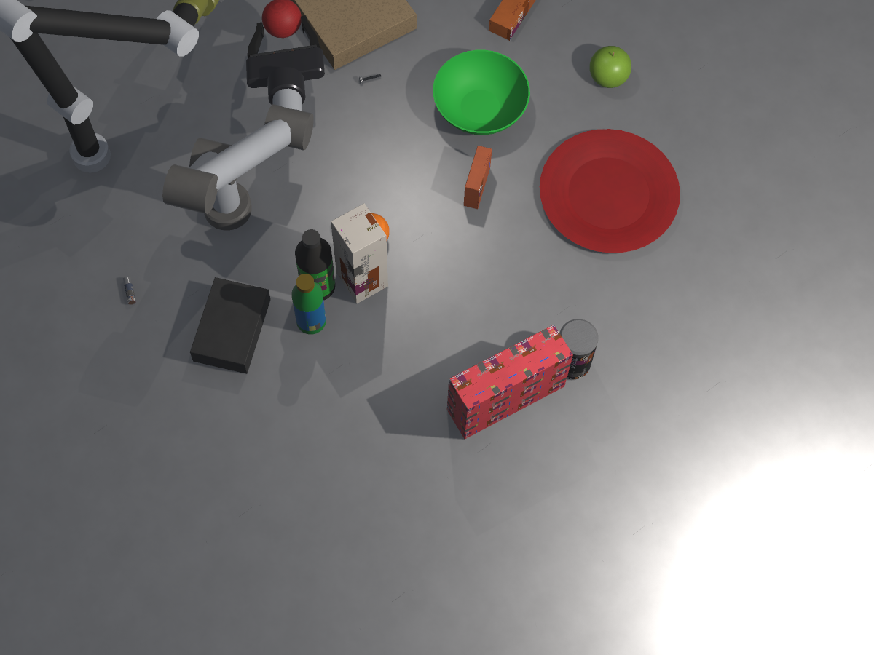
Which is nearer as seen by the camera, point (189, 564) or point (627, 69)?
point (189, 564)

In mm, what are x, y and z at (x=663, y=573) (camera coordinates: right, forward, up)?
(375, 2436, -409)

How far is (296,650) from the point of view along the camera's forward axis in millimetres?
2377

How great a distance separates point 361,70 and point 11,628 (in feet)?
3.940

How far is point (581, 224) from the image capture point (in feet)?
8.797

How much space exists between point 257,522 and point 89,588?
0.292m

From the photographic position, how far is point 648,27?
2.862 meters

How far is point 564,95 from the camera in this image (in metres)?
2.798

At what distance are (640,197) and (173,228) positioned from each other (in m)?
0.857

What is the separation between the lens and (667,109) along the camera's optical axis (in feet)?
9.152

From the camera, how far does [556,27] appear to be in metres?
2.859

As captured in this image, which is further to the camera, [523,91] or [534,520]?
[523,91]

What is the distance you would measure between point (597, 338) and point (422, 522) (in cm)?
42.7

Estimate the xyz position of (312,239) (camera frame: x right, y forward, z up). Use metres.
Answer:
(-0.209, 2.455, 0.147)

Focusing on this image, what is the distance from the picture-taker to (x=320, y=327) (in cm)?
258.4

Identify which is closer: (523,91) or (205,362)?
(205,362)

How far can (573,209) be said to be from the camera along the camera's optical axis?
8.850 ft
